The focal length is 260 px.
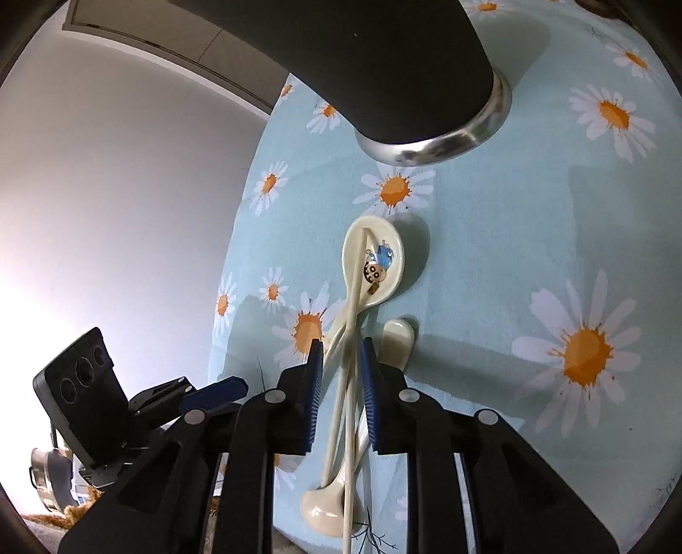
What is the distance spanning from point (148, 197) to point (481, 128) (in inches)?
53.01

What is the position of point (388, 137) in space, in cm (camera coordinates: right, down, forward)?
(2.9, -8.6, 13.6)

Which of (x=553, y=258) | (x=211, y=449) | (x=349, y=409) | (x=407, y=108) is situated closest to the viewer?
(x=211, y=449)

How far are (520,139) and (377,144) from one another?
0.090m

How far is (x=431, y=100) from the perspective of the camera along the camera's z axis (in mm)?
99

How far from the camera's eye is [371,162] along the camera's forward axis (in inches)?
6.40

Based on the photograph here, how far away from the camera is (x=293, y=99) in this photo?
0.270 meters

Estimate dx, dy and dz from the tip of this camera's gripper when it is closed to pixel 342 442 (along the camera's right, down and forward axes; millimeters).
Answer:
(1, 56, 2)

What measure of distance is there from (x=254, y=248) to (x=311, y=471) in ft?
0.637

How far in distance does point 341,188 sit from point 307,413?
0.484 ft

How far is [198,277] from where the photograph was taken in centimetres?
119.9

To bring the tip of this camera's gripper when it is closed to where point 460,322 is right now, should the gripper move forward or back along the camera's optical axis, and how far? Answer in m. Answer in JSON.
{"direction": "back", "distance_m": 0.021}

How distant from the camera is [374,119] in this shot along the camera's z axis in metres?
0.123

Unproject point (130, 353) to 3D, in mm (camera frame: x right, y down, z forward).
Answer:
(-962, 326, 895)

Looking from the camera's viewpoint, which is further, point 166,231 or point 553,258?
point 166,231

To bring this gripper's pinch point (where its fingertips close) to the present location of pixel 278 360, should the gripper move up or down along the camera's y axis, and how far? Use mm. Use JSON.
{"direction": "down", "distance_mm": 20}

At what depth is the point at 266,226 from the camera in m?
0.230

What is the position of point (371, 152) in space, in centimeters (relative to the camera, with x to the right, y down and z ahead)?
(2.2, -8.8, 16.0)

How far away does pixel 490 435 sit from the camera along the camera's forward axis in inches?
2.27

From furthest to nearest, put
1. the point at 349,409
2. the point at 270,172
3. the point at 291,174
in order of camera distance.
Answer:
1. the point at 270,172
2. the point at 291,174
3. the point at 349,409

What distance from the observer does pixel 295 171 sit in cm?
21.9

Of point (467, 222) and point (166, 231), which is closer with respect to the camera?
point (467, 222)

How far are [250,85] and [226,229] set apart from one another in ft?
2.872

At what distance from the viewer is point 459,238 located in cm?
11.6

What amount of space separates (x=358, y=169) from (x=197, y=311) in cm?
127.9

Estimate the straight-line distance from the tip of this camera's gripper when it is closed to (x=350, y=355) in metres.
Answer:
0.008

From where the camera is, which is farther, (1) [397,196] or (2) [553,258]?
(1) [397,196]
